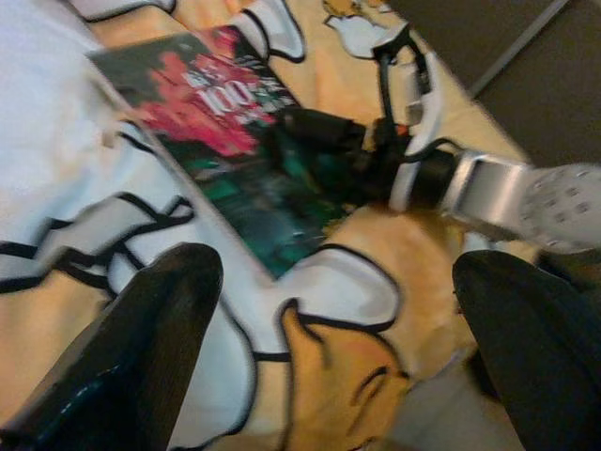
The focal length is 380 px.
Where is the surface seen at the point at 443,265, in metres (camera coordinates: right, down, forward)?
(0.111, 0.031, 0.305)

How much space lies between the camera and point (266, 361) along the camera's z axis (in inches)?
8.20

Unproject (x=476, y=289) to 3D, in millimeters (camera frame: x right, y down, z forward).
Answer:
(41, 15, 92)

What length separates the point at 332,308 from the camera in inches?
9.61

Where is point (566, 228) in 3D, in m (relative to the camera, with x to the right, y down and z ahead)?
(0.159, 0.001, 0.230)

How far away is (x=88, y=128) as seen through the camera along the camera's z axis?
0.235m

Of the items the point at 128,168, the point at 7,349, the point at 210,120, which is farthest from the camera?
the point at 210,120

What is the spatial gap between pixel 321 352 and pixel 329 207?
0.344 ft

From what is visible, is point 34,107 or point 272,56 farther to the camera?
point 272,56

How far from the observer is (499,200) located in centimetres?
26.2

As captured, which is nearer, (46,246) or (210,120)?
(46,246)

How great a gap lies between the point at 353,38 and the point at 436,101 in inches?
9.82

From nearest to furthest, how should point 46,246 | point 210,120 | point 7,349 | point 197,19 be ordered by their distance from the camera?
point 7,349, point 46,246, point 210,120, point 197,19

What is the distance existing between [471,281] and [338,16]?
19.48 inches

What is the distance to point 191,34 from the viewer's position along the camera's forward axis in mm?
293

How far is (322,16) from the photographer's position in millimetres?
473

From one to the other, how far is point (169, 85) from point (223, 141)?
0.055 m

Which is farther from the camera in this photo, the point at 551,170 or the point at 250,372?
the point at 551,170

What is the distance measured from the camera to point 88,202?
0.198m

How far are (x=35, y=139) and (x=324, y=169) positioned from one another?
185 mm

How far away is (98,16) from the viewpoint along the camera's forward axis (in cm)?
29.0

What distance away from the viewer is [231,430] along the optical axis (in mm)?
191
